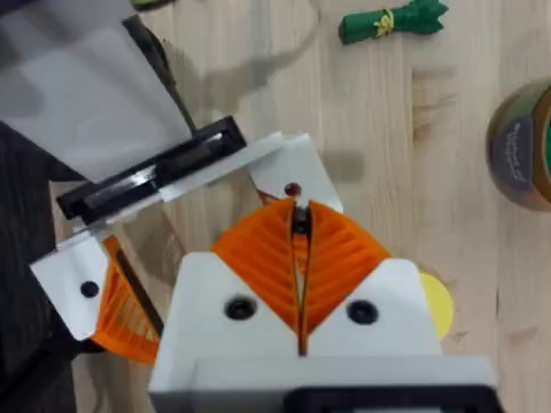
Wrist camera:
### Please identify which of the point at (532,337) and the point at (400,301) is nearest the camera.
the point at (400,301)

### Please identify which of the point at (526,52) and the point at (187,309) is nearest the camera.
the point at (187,309)

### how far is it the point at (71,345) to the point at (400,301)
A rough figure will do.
approximately 34 cm

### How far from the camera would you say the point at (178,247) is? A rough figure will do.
approximately 42 cm

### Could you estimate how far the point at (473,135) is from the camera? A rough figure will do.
approximately 43 cm

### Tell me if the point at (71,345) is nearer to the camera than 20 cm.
no

